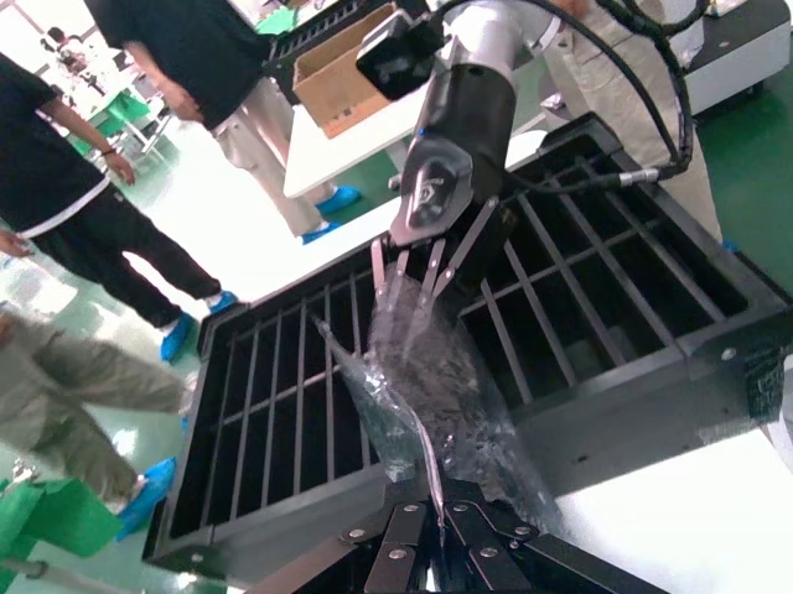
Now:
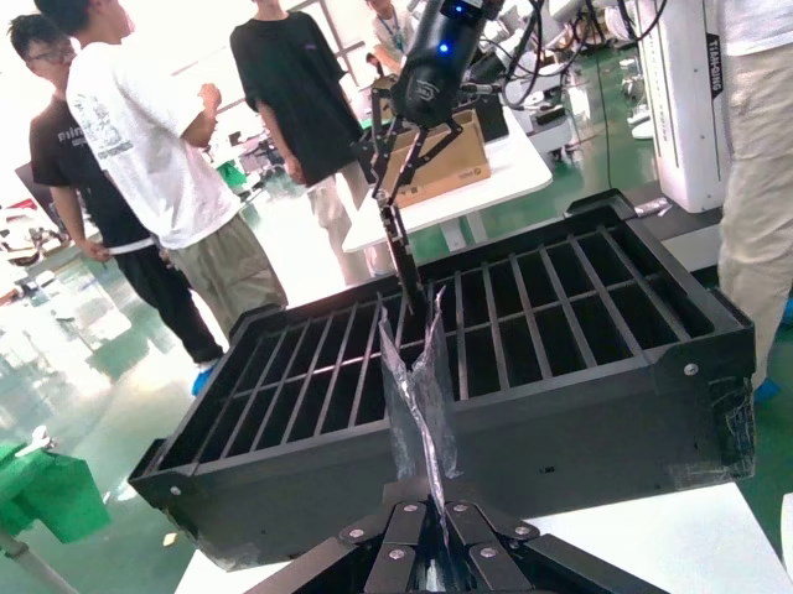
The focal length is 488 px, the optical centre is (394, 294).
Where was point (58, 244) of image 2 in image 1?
out of view
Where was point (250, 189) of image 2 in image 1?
[157, 119]
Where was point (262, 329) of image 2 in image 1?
[230, 332]
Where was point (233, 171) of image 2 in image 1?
[131, 101]
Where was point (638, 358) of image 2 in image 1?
[671, 349]
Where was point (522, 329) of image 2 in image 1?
[521, 302]
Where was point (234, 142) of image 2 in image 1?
[122, 66]
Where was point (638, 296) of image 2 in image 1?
[642, 248]
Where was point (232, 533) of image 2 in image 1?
[266, 571]
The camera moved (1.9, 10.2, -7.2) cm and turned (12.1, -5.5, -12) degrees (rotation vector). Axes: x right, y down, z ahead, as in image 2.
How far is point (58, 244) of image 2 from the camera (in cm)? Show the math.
Same point in image 1: out of view, so can't triangulate
Depth: about 583.2 cm
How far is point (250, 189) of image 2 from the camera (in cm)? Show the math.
Same point in image 1: (157, 119)
Lens distortion: small
With the camera's turn undone = (157, 119) rotated by (-12.1, 5.5, 12) degrees = (251, 196)
Disparity in y = 196 - 189 = 7 px, too small to triangulate
Depth: about 711.2 cm
